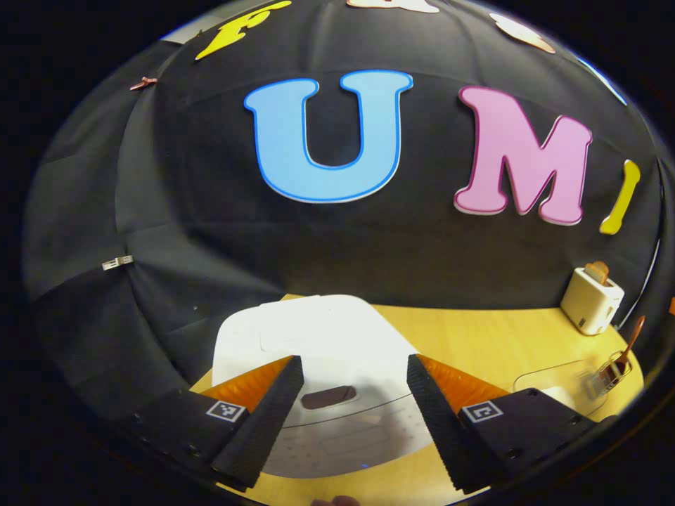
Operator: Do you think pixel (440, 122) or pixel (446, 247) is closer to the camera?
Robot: Pixel (440, 122)
